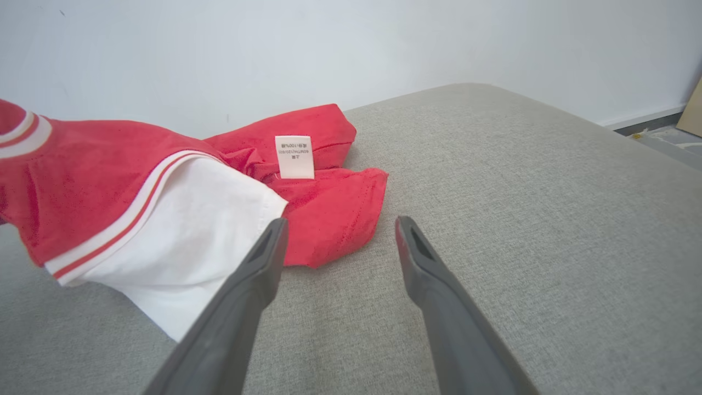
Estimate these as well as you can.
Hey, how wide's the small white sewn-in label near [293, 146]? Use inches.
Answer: 1.1 inches
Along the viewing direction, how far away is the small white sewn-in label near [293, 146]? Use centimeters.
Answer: 20.8 centimeters
